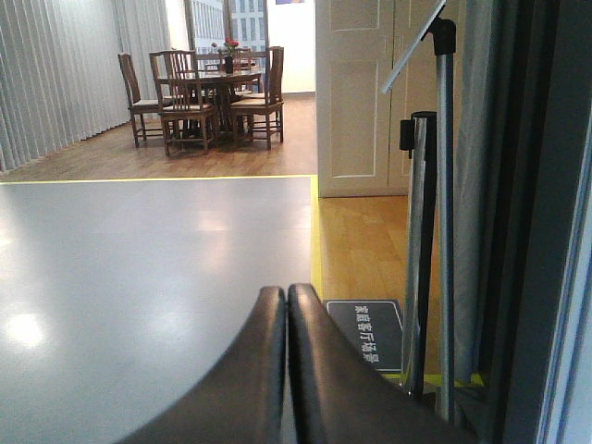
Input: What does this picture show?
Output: It's an indoor staged room with a wide grey surface in front, a wooden dining set at the back and metal poles on the right.
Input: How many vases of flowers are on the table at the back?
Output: Just one
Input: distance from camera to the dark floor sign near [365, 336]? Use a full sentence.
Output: By my estimate, the dark floor sign near [365, 336] is 169 centimeters from the camera.
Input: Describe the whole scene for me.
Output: A large, smooth grey surface fills the left side, with a wooden floor beyond it and to its right. A dark wooden table with chairs and a vase of red flowers stands in the background, near pale curtains and white panelled doors. Metal poles stand on the right, next to a dark plaque with Chinese writing on the floor, and dark gripper fingers reach in from the bottom.
